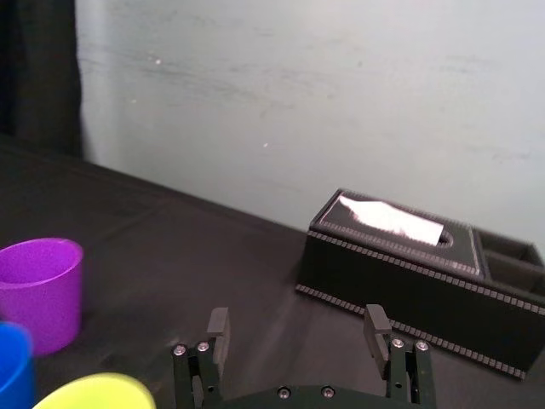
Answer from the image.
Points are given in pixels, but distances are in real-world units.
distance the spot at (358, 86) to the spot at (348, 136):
4.0 inches
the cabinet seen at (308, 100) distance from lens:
no cabinet visible
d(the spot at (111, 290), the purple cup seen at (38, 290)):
4.7 inches
